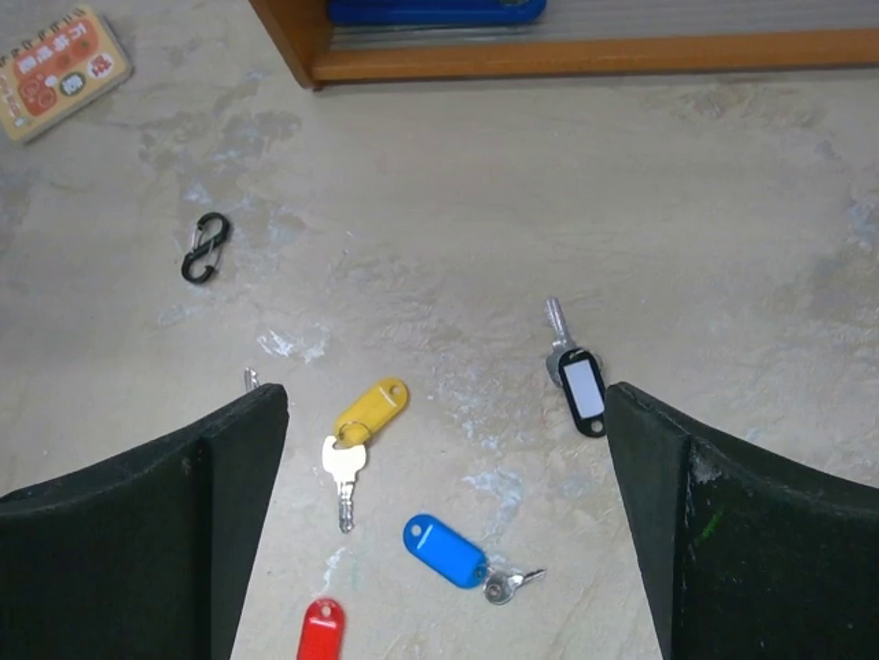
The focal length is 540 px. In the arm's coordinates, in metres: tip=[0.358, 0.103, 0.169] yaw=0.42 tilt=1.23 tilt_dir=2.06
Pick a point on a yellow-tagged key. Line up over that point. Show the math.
Yellow-tagged key: at (371, 413)
Going straight down, the gripper lands at: (497, 456)
Offset right in the image ≈ -0.071 m
Offset up in the image ≈ 0.025 m
Image right, in the arm's axes = (cos(yaw), sin(yaw)) = (cos(0.42), sin(0.42)) = (0.913, 0.408)
Image up, in the arm's axes = (-sin(yaw), cos(yaw)) = (-0.408, 0.913)
Move = offset right * image right + offset up * image up = -0.071 * (0.913, 0.408) + 0.025 * (-0.408, 0.913) = (-0.075, -0.006) m
Goal = tip + move = (0.358, 0.103) + (-0.075, -0.006) = (0.283, 0.097) m
Distance to move = sqrt((-0.075)^2 + (-0.006)^2) = 0.075 m
Lined up already (within 0.02 m)? 0.075 >= 0.02, so no
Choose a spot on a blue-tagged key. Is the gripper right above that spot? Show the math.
Blue-tagged key: at (442, 547)
Going straight down, the gripper lands at: (497, 456)
Offset right in the image ≈ -0.030 m
Offset up in the image ≈ -0.047 m
Image right, in the arm's axes = (cos(yaw), sin(yaw)) = (cos(0.42), sin(0.42)) = (0.913, 0.408)
Image up, in the arm's axes = (-sin(yaw), cos(yaw)) = (-0.408, 0.913)
Move = offset right * image right + offset up * image up = -0.030 * (0.913, 0.408) + (-0.047) * (-0.408, 0.913) = (-0.008, -0.055) m
Goal = tip + move = (0.358, 0.103) + (-0.008, -0.055) = (0.350, 0.048) m
Distance to move = sqrt((-0.008)^2 + (-0.055)^2) = 0.056 m
Lined up (within 0.02 m)? 0.056 >= 0.02, so no
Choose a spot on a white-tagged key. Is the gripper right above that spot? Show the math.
White-tagged key: at (578, 381)
Going straight down, the gripper lands at: (497, 456)
Offset right in the image ≈ 0.045 m
Offset up in the image ≈ 0.038 m
Image right, in the arm's axes = (cos(yaw), sin(yaw)) = (cos(0.42), sin(0.42)) = (0.913, 0.408)
Image up, in the arm's axes = (-sin(yaw), cos(yaw)) = (-0.408, 0.913)
Move = offset right * image right + offset up * image up = 0.045 * (0.913, 0.408) + 0.038 * (-0.408, 0.913) = (0.026, 0.053) m
Goal = tip + move = (0.358, 0.103) + (0.026, 0.053) = (0.384, 0.156) m
Distance to move = sqrt(0.026^2 + 0.053^2) = 0.059 m
Lined up (within 0.02 m)? 0.059 >= 0.02, so no
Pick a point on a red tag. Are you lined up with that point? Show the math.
Red tag: at (319, 633)
Going straight down, the gripper lands at: (497, 456)
Offset right in the image ≈ -0.096 m
Offset up in the image ≈ -0.091 m
Image right, in the arm's axes = (cos(yaw), sin(yaw)) = (cos(0.42), sin(0.42)) = (0.913, 0.408)
Image up, in the arm's axes = (-sin(yaw), cos(yaw)) = (-0.408, 0.913)
Move = offset right * image right + offset up * image up = -0.096 * (0.913, 0.408) + (-0.091) * (-0.408, 0.913) = (-0.051, -0.122) m
Goal = tip + move = (0.358, 0.103) + (-0.051, -0.122) = (0.307, -0.019) m
Distance to move = sqrt((-0.051)^2 + (-0.122)^2) = 0.132 m
Lined up (within 0.02 m)? 0.132 >= 0.02, so no
